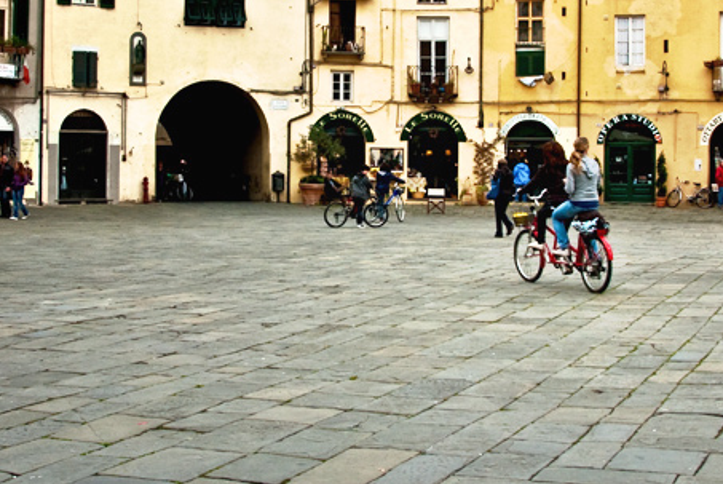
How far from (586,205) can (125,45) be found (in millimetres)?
26321

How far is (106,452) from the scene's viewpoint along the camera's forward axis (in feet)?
17.8

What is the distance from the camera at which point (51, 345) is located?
8.56 m

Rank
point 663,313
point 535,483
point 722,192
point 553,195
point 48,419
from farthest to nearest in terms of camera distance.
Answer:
point 722,192
point 553,195
point 663,313
point 48,419
point 535,483

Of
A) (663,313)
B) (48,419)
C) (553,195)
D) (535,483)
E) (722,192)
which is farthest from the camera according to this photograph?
(722,192)

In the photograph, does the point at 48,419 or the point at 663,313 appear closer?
the point at 48,419

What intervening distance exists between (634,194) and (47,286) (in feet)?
90.0

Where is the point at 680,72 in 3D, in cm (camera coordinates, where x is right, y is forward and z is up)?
(1035, 3627, 548)

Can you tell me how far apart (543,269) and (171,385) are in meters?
7.70

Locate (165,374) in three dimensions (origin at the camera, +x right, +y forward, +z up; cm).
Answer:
(-125, 737, -84)

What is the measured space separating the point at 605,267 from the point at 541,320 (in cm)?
239

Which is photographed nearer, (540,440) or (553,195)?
(540,440)

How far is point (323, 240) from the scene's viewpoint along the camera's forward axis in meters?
20.7

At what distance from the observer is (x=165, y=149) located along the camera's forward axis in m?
46.0

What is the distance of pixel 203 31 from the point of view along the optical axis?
36.9 meters

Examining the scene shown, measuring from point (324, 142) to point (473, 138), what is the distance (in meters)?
5.00

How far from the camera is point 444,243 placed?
2035 centimetres

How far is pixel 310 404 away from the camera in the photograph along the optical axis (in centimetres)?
645

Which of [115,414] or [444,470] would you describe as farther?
[115,414]

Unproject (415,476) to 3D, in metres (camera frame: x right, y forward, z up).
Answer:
(0.23, 4.98, -1.00)

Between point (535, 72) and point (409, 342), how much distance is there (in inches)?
1176

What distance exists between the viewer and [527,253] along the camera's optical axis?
13130 millimetres

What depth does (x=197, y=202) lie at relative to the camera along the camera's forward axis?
38562mm
